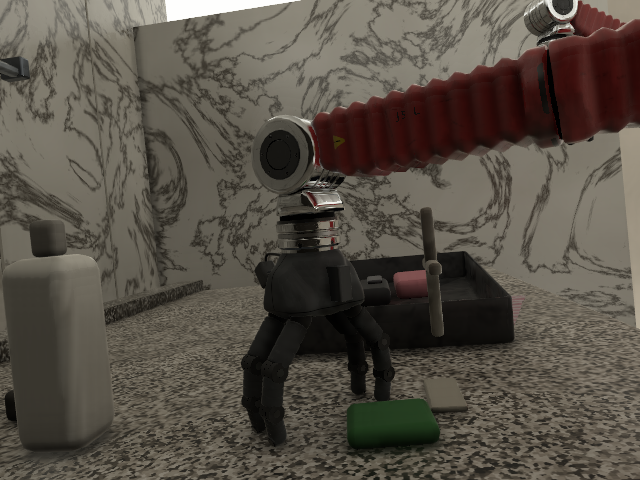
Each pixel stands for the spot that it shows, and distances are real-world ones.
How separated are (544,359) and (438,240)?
4.339 feet

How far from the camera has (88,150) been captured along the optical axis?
164.2cm

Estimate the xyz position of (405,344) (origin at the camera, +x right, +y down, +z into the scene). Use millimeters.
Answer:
(119, 146, 714)

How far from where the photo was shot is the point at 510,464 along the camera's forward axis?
364 millimetres

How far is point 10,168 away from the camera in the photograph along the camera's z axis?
1.288 m

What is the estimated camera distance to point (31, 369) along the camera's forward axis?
45.6cm

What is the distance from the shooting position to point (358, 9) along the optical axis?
192.2 cm

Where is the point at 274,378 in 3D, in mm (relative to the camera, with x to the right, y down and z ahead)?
(-38, 116, 427)

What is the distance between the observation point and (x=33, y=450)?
46.4cm

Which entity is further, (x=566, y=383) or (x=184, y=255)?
(x=184, y=255)

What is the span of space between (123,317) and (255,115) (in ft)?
3.217

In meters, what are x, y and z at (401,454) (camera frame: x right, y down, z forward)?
(0.063, 0.166, 0.397)

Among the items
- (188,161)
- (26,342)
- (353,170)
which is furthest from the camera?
(188,161)

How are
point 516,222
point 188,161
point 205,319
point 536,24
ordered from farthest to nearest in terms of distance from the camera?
point 188,161 → point 516,222 → point 205,319 → point 536,24

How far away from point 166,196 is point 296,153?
1711 mm

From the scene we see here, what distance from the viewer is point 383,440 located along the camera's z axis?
1.330 feet

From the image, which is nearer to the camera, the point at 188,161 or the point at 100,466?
the point at 100,466

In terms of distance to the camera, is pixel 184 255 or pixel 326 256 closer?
pixel 326 256

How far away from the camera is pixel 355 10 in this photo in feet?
6.312

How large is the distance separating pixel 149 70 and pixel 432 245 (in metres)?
1.850

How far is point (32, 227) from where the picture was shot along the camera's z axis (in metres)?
0.476

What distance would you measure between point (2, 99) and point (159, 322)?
2.270 feet

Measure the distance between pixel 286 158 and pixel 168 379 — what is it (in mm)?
396
